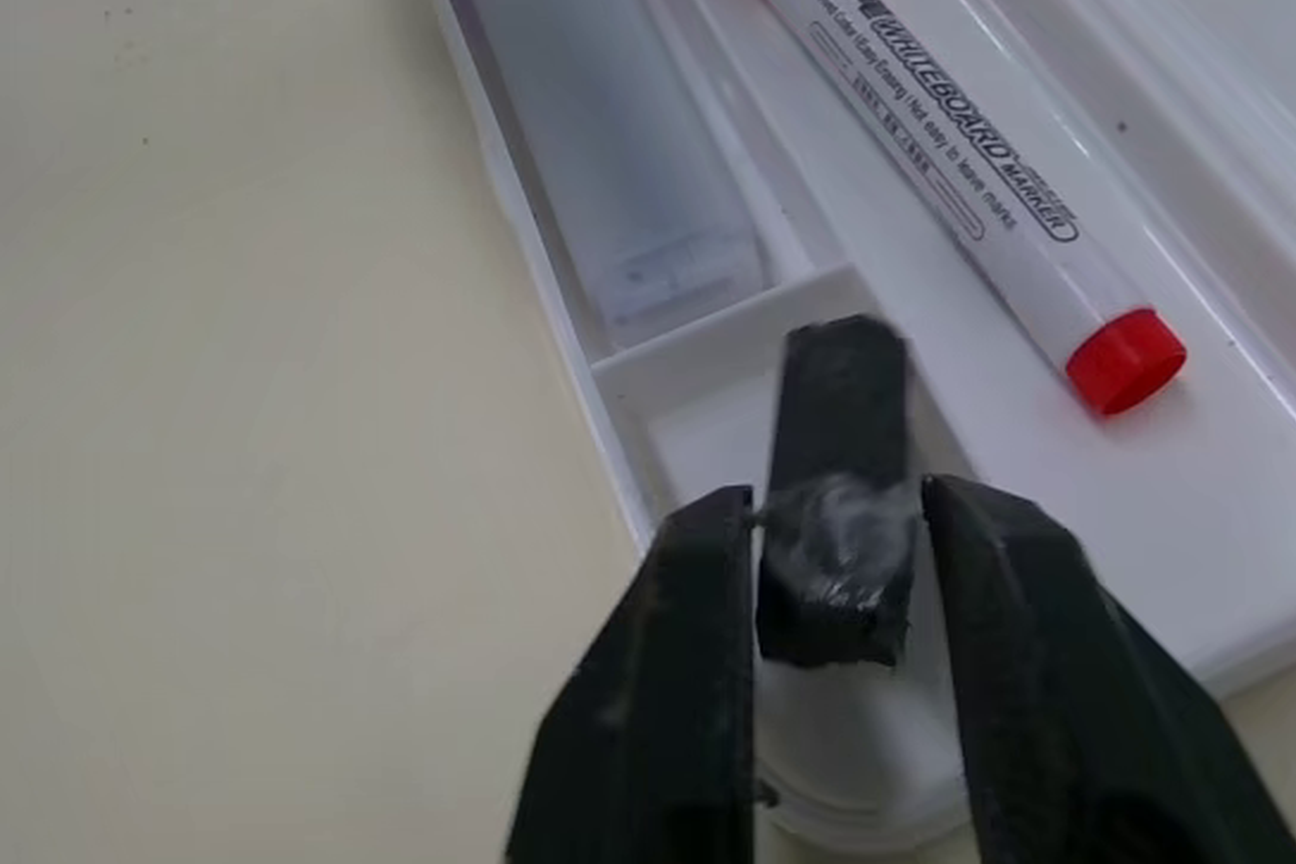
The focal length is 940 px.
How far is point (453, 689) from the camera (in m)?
0.12
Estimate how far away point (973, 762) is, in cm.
8.2
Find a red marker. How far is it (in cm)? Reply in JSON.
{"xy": [1078, 305], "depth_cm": 12.4}
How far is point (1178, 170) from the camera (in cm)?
13.8
